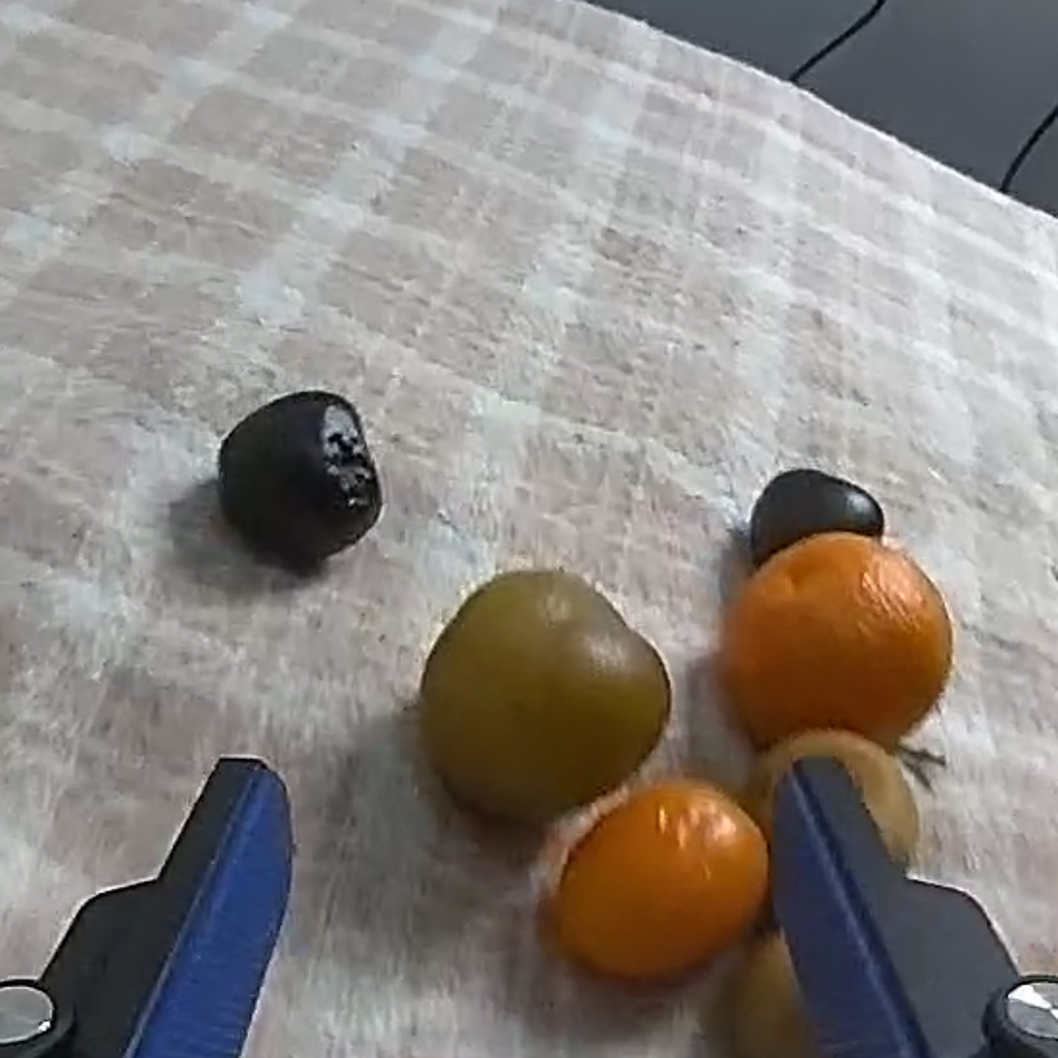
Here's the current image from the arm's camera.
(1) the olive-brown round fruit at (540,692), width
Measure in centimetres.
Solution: 3.2
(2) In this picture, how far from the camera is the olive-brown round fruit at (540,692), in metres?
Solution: 0.146
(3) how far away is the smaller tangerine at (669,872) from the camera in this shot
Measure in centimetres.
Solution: 14.2
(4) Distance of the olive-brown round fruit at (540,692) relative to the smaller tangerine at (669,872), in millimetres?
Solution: 28
